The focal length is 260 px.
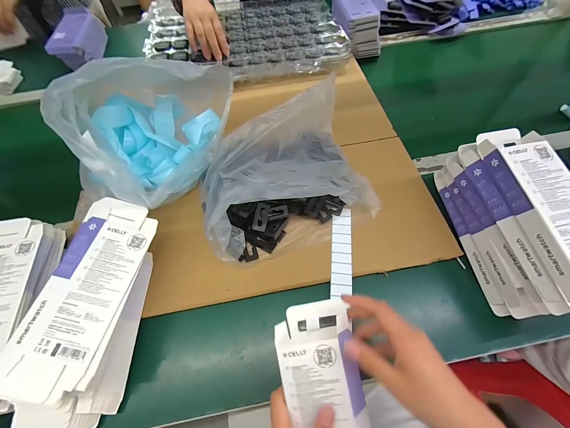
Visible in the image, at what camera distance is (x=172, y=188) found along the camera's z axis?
0.411 m

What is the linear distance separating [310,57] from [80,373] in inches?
28.46

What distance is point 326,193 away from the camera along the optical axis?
375 millimetres

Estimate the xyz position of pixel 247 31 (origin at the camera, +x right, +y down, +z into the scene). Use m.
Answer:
(-0.104, -0.500, 0.710)

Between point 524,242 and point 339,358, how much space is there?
10.75 inches

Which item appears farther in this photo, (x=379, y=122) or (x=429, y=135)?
(x=429, y=135)

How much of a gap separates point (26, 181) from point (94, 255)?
983 mm

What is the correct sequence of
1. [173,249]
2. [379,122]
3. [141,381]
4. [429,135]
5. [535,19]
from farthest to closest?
1. [429,135]
2. [535,19]
3. [379,122]
4. [173,249]
5. [141,381]

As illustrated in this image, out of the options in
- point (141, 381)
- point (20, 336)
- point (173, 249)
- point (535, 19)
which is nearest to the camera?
point (20, 336)

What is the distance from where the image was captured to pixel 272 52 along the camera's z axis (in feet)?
2.117

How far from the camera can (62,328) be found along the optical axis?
30.2cm

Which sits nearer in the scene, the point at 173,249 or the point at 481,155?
the point at 481,155

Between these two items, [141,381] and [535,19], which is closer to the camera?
[141,381]

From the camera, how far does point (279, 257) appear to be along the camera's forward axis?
1.372 ft

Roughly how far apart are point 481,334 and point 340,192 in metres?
0.314

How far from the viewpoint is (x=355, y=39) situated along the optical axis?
667 mm

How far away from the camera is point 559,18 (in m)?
0.768

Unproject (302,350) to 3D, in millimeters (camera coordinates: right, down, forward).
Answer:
(19, 151, 286)

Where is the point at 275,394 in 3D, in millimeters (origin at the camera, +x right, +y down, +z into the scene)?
(-10, 202, 289)

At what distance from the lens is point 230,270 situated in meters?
0.403

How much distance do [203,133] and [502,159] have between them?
16.60 inches

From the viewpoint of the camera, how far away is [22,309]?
0.327 metres

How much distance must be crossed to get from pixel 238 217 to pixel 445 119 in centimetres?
121.4
